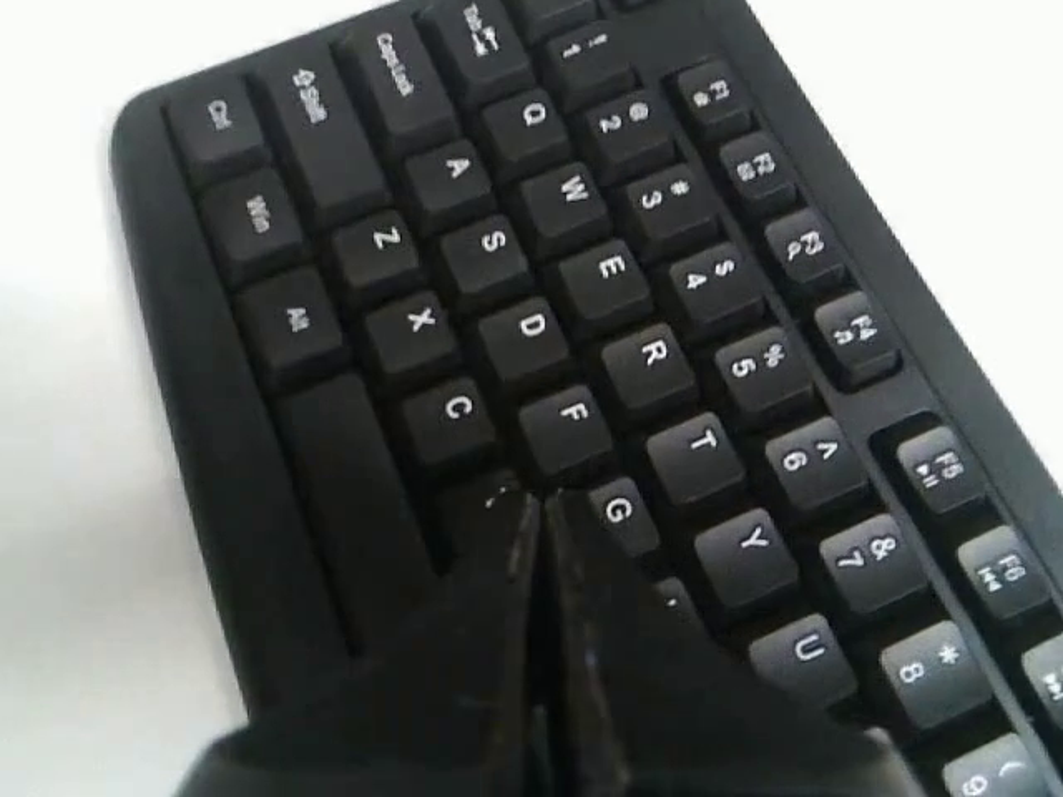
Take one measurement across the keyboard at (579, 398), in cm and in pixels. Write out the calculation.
Physical size ≈ 15.7 cm
Edge pixels: (165, 398), (997, 398)
Size in the image = 997 − 165 = 832 px
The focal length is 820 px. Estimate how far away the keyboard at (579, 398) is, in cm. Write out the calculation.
Depth = focal length × physical size ÷ size in the image = 820 × 15.7 ÷ 832 = 15.5 cm
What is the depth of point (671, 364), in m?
0.152
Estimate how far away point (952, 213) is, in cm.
18.0
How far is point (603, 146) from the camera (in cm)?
16.7
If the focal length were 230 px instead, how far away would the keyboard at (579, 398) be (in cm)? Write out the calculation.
Depth = focal length × physical size ÷ size in the image = 230 × 15.7 ÷ 832 = 4.3 cm
